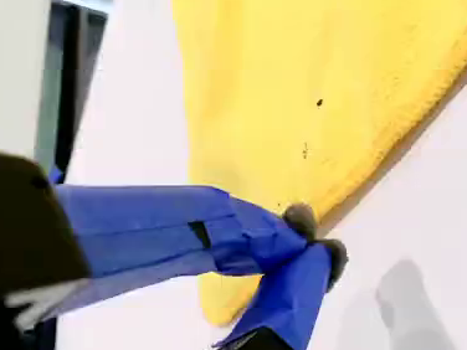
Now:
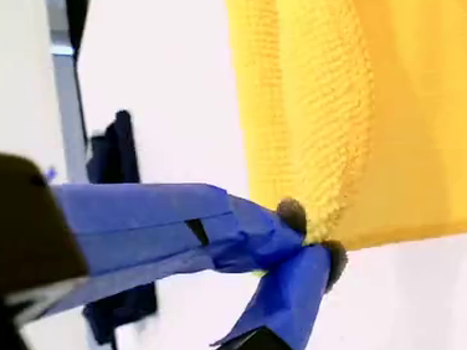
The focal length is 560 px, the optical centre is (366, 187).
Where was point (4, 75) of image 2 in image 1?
out of view
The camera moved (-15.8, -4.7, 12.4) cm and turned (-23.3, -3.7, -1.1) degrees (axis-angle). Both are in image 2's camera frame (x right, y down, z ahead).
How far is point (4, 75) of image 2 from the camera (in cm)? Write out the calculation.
In image 1: out of view, so can't triangulate
Depth by eye ≈ 94.3 cm
